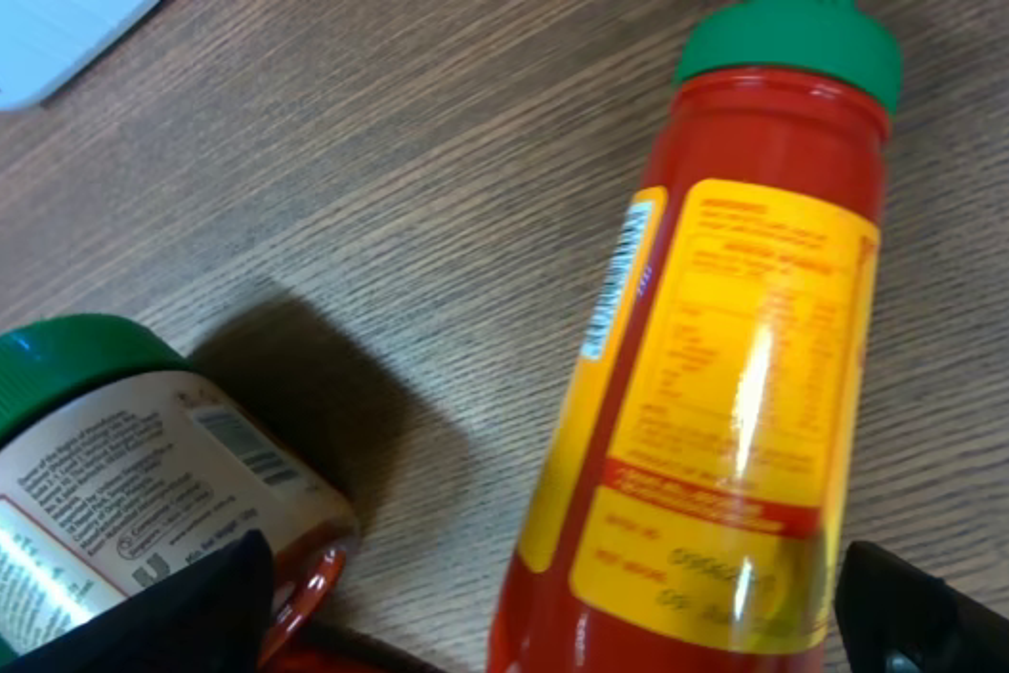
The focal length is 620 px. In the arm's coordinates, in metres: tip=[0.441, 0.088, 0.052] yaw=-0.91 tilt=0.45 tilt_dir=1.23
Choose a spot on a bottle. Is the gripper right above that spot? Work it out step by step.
Bottle: pixel (667, 591)
Where the gripper would land: (566, 549)
Gap right in the picture ≈ 0.017 m
Gap up in the picture ≈ -0.004 m
Picture right, in the arm's axes = (cos(yaw), sin(yaw)) = (cos(-0.91), sin(-0.91)) = (0.614, -0.790)
Picture up, in the arm's axes = (-sin(yaw), cos(yaw)) = (0.790, 0.614)
Move = gap right × picture right + gap up × picture up = 0.017 × (0.614, -0.790) + (-0.004) × (0.790, 0.614) = (0.007, -0.016) m
New position = tip + move = (0.441, 0.088) + (0.007, -0.016) = (0.448, 0.072) m
Distance to move = √(0.007² + (-0.016)²) = 0.017 m
Lined up (within 0.02 m)? 0.017 < 0.02, so yes
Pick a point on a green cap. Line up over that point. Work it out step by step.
Green cap: pixel (816, 37)
Where the gripper would land: (566, 549)
Gap right in the picture ≈ 0.039 m
Gap up in the picture ≈ 0.086 m
Picture right, in the arm's axes = (cos(yaw), sin(yaw)) = (cos(-0.91), sin(-0.91)) = (0.614, -0.790)
Picture up, in the arm's axes = (-sin(yaw), cos(yaw)) = (0.790, 0.614)
Move = gap right × picture right + gap up × picture up = 0.039 × (0.614, -0.790) + 0.086 × (0.790, 0.614) = (0.092, 0.022) m
New position = tip + move = (0.441, 0.088) + (0.092, 0.022) = (0.533, 0.110) m
Distance to move = √(0.092² + 0.022²) = 0.095 m
Already lined up (within 0.02 m)? 0.095 ≥ 0.02, so no
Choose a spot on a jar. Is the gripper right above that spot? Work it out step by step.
Jar: pixel (121, 471)
Where the gripper would land: (566, 549)
Gap right in the picture ≈ -0.096 m
Gap up in the picture ≈ 0.006 m
Picture right, in the arm's axes = (cos(yaw), sin(yaw)) = (cos(-0.91), sin(-0.91)) = (0.614, -0.790)
Picture up, in the arm's axes = (-sin(yaw), cos(yaw)) = (0.790, 0.614)
Move = gap right × picture right + gap up × picture up = -0.096 × (0.614, -0.790) + 0.006 × (0.790, 0.614) = (-0.054, 0.080) m
New position = tip + move = (0.441, 0.088) + (-0.054, 0.080) = (0.387, 0.168) m
Distance to move = √((-0.054)² + 0.080²) = 0.097 m
Lined up (within 0.02 m)? 0.097 ≥ 0.02, so no
